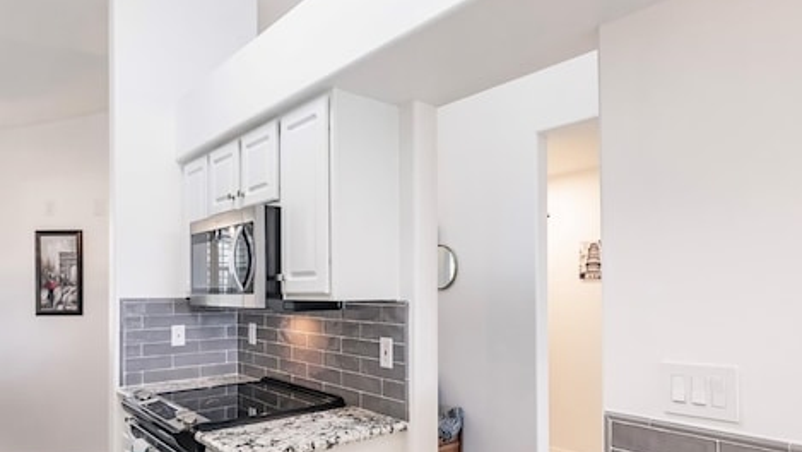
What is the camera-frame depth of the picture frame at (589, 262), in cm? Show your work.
Edge pixels: (589, 241), (590, 280)
Physical size parallel to the image plane ≈ 31.2 cm
Size in pixels = √((590 − 589)² + (280 − 241)²) = 39 px
Focal length ≈ 550 px
Distance from the camera = focal length × physical size / size in pixels = 550 × 31.2 / 39 = 440.0 cm
